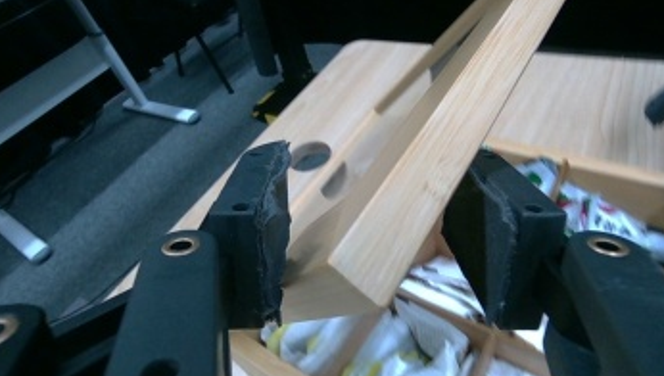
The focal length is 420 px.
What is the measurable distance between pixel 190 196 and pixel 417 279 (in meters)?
1.365

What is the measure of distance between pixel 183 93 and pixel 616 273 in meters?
2.185

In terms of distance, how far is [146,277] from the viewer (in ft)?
0.213

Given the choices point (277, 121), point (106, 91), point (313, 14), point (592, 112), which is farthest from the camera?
point (106, 91)

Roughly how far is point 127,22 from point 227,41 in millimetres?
533

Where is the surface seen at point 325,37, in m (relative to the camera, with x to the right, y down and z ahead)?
(-0.024, -0.551, 1.524)

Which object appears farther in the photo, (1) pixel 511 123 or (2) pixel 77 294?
(2) pixel 77 294

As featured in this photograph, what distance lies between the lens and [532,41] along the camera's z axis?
0.108m

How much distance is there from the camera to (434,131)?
0.283 ft

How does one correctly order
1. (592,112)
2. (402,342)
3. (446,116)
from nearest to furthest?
(446,116) < (402,342) < (592,112)

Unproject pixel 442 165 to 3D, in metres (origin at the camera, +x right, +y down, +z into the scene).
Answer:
(0.022, -0.004, 0.084)

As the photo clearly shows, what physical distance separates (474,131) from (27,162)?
2239 mm

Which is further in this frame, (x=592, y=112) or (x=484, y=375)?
(x=592, y=112)

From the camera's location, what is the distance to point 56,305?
4.227 feet

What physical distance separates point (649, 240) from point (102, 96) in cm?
229.0

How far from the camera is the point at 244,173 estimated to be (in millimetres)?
96

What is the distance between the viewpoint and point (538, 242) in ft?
0.246

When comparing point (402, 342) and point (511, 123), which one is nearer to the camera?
point (402, 342)

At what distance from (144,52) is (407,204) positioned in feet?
7.731

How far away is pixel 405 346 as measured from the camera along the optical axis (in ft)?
0.826

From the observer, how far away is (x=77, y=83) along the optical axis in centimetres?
178.6

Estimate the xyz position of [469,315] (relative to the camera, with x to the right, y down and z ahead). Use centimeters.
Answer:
(7.7, 7.2, 23.3)

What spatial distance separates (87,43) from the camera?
179.2 cm
